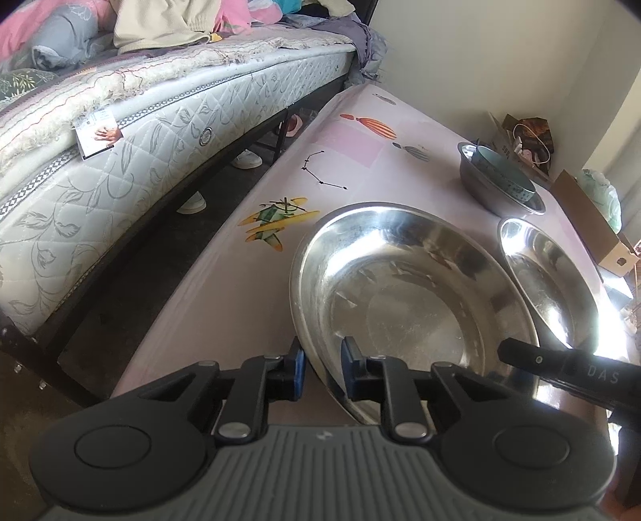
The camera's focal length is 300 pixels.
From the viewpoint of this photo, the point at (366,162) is 33.9 centimetres away.
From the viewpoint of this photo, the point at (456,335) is 19.7 centimetres away.
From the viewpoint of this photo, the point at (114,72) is 23.5 centimetres away.
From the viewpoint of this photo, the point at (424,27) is 125.8 centimetres away.
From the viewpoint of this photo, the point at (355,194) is 28.6 centimetres away.
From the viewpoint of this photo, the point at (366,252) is 21.4 centimetres away.
